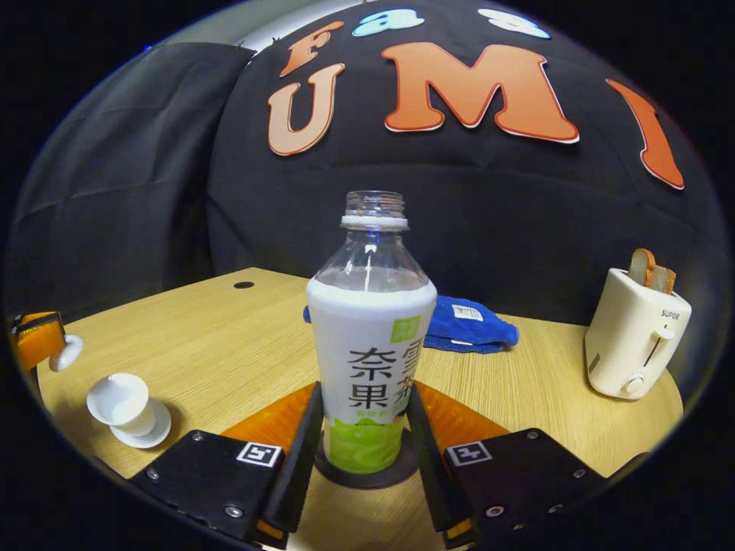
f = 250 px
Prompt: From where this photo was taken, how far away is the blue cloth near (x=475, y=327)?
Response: Roughly 32 centimeters.

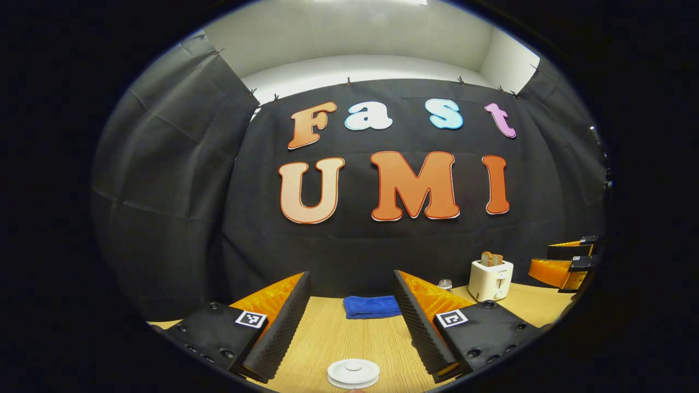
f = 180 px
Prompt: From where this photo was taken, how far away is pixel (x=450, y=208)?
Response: Roughly 62 centimeters.

